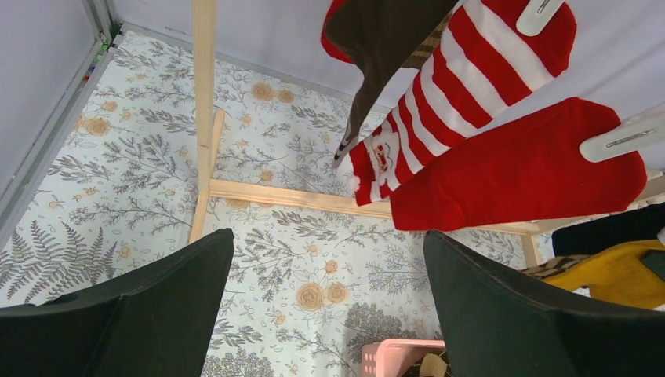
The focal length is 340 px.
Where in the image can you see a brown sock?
(377, 38)

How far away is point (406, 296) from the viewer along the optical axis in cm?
53.4

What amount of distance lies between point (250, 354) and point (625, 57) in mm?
704

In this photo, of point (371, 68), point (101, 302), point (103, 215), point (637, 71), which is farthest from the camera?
point (637, 71)

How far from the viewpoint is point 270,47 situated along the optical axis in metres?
0.585

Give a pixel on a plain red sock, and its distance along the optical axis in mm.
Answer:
(517,173), 251 mm

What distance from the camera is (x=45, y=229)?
1.354ft

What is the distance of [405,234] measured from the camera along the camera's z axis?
57.6 cm

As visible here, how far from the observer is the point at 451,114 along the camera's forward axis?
0.769ft

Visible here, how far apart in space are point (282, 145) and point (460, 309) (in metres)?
0.489

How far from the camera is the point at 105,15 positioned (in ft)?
1.764

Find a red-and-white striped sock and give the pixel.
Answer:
[439, 118]

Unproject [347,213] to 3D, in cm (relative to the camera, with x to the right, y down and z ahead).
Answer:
(2.2, 3.5, 55.4)

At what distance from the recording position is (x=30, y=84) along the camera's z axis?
437mm

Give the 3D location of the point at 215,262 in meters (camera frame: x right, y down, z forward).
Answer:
(-0.044, 0.026, 0.125)

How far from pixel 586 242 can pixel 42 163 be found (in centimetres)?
66.3

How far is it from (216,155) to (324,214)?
0.625 feet

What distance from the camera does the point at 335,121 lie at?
0.620m

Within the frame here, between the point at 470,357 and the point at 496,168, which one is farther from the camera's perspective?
the point at 496,168

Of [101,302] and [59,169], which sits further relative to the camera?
[59,169]
